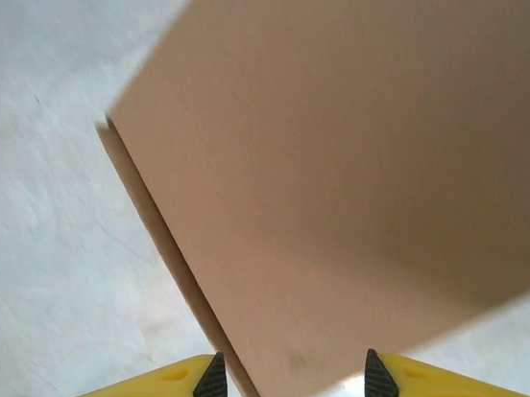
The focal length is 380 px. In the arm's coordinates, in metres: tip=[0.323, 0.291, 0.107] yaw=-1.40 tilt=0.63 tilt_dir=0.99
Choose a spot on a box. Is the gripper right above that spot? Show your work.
Box: pixel (370, 173)
Spot straight below the gripper: (350, 328)
Gap right in the picture ≈ 0.008 m
Gap up in the picture ≈ 0.052 m
Picture right, in the arm's axes = (cos(yaw), sin(yaw)) = (cos(-1.40), sin(-1.40)) = (0.170, -0.985)
Picture up, in the arm's axes = (-sin(yaw), cos(yaw)) = (0.985, 0.170)
Move = gap right × picture right + gap up × picture up = 0.008 × (0.170, -0.985) + 0.052 × (0.985, 0.170) = (0.053, 0.001) m
Target = tip + move = (0.323, 0.291) + (0.053, 0.001) = (0.376, 0.292) m
Length of the move = √(0.053² + 0.001²) = 0.053 m
Lined up (within 0.02 m)? 0.053 ≥ 0.02, so no
